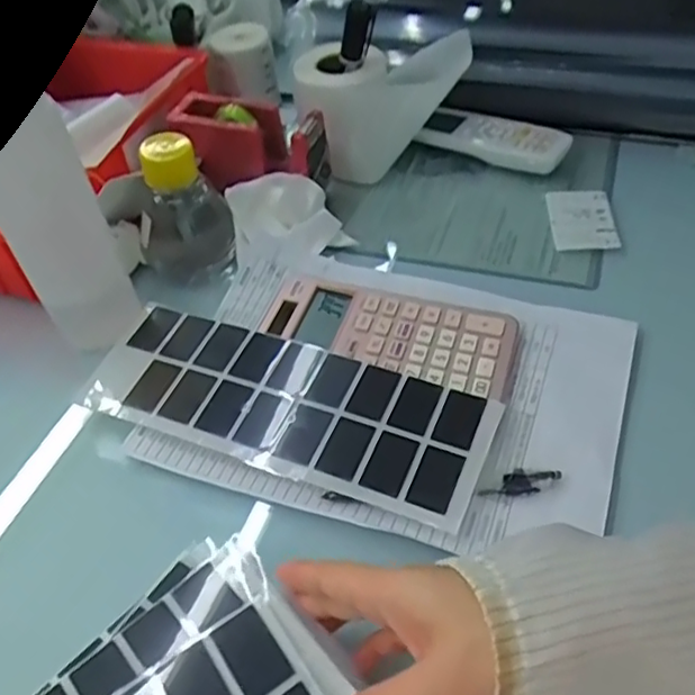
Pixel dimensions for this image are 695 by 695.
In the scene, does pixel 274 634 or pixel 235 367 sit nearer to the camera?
pixel 274 634

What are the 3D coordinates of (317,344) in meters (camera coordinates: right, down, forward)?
(-0.021, -0.002, 0.487)

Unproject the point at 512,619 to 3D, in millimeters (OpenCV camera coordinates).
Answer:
(60, 98, 252)

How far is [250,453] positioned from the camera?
1.416 feet

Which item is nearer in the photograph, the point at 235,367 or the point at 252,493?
the point at 252,493

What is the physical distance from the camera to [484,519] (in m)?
0.400

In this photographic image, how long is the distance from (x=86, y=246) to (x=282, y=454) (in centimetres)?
20.6

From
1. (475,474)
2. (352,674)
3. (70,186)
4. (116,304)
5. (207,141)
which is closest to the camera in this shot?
(352,674)

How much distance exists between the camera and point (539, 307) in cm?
51.0

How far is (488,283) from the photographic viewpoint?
1.756ft

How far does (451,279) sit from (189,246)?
0.714 ft

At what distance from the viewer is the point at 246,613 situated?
0.345 metres

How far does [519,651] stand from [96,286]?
0.384 m

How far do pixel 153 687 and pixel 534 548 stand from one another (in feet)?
0.613

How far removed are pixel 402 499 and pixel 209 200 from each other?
293mm

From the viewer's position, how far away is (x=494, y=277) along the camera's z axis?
1.779ft

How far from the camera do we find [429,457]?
1.377 ft

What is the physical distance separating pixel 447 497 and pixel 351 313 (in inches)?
6.63

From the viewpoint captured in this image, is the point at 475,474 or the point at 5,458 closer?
the point at 475,474

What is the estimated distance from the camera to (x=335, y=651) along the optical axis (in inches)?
13.02

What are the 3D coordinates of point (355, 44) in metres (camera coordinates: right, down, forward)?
(0.007, -0.263, 0.605)

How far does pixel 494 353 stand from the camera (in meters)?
0.469

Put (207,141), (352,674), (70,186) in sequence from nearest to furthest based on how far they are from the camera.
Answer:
1. (352,674)
2. (70,186)
3. (207,141)
